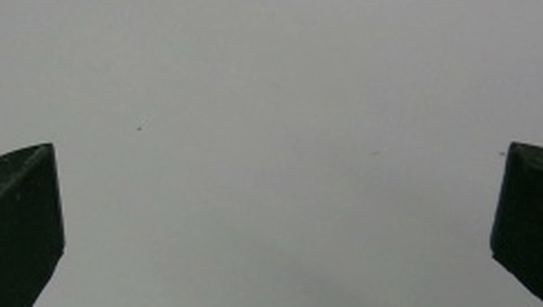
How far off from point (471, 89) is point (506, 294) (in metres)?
0.130

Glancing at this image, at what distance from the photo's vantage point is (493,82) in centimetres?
29.7

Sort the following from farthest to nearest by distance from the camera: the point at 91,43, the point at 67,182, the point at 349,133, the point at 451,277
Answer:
the point at 91,43, the point at 349,133, the point at 67,182, the point at 451,277

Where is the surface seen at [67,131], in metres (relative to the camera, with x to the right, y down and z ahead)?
(-0.120, -0.013, 0.274)

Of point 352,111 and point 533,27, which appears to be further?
point 533,27

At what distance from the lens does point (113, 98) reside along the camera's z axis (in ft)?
0.960

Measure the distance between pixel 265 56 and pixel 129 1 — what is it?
0.432 ft

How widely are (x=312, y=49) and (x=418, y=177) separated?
0.387 feet

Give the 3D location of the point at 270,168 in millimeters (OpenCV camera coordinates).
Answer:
(-1, 8, 254)

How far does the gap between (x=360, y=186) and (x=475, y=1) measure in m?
0.198

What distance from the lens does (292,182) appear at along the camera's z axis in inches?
9.77

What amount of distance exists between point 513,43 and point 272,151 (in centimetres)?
18.3

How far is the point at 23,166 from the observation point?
78mm

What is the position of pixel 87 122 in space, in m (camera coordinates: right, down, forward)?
(-0.110, -0.018, 0.278)

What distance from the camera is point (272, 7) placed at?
0.356 metres

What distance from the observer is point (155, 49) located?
0.324 m

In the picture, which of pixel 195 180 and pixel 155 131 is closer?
pixel 195 180

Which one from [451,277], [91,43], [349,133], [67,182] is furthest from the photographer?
[91,43]

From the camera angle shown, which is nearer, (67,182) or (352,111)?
(67,182)

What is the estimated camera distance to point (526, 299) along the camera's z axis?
207 mm

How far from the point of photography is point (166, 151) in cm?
26.3

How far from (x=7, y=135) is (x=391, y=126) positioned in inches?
8.75

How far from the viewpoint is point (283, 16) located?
34.8 cm
